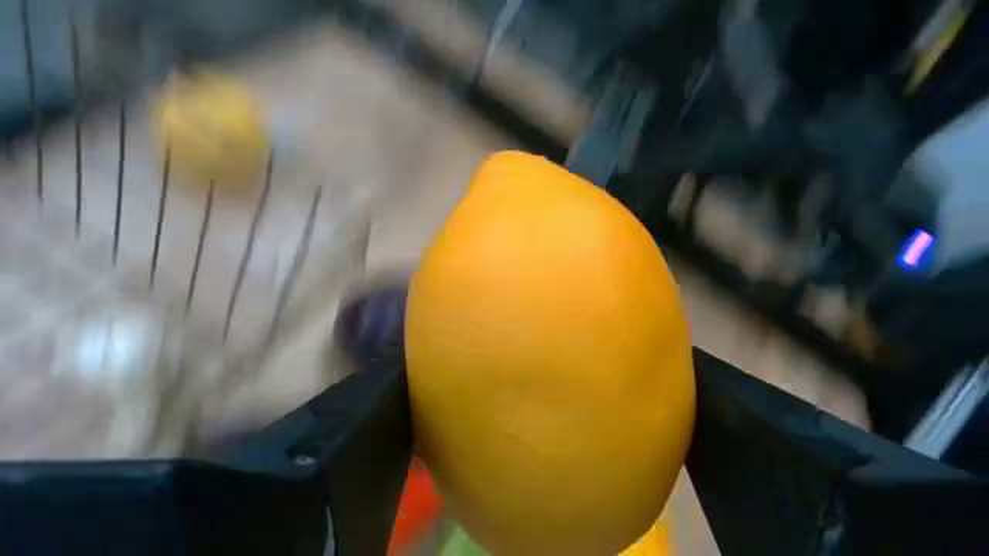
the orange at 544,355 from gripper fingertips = 3.3 cm
